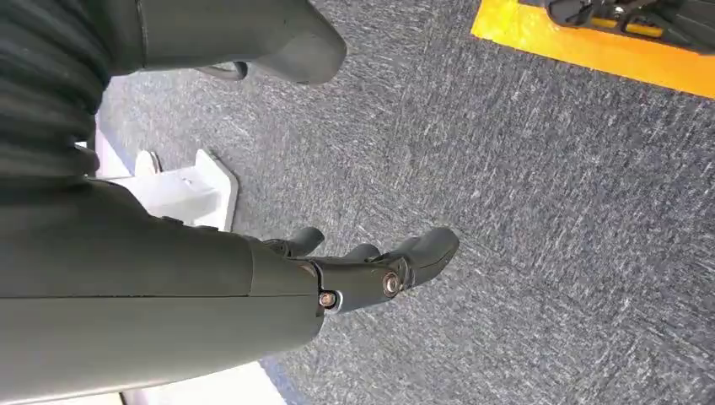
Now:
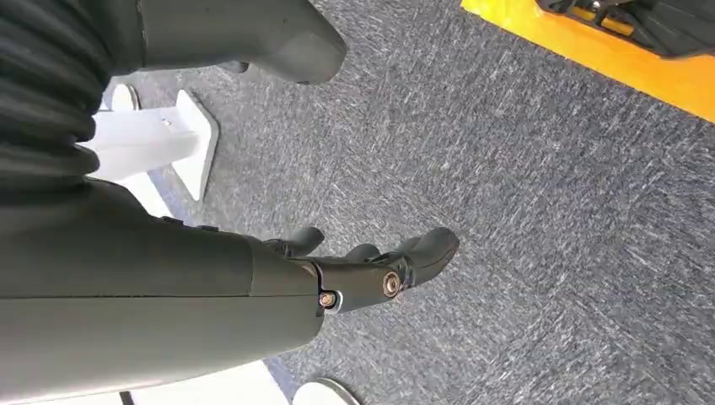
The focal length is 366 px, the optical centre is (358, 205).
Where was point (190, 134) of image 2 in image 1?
[211, 191]
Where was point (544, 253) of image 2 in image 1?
[600, 276]
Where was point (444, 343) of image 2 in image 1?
[499, 388]
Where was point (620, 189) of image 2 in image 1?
[678, 197]
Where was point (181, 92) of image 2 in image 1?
[200, 151]
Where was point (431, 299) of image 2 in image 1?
[477, 338]
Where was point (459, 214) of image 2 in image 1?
[498, 243]
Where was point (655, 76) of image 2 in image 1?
[697, 74]
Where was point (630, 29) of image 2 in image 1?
[659, 31]
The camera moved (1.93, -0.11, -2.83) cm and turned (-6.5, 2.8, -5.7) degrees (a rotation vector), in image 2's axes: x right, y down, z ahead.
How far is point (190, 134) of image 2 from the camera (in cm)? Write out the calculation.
Match in image 1: (211, 191)
Lens distortion: small
With the camera's turn undone = (211, 191) rotated by (6.5, -2.8, 5.7) degrees = (192, 132)
Disparity in x = 192 - 190 = 2 px, too small to triangulate
Depth by eye ≈ 125.6 cm
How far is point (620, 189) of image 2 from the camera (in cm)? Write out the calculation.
Match in image 1: (678, 197)
Lens distortion: small
With the camera's turn undone = (678, 197) rotated by (6.5, -2.8, 5.7) degrees = (650, 186)
Disparity in x = 650 - 620 = 30 px
Pixels from centre = 650 - 358 = 292 px
Depth = (focal length × move right - pixels from centre × move ahead) / disparity = (366 × 1.93 - 292 × (-2.83)) / 30 = (706.38 - (-826.36)) / 30 = 1532.74 / 30 = 51.1 cm
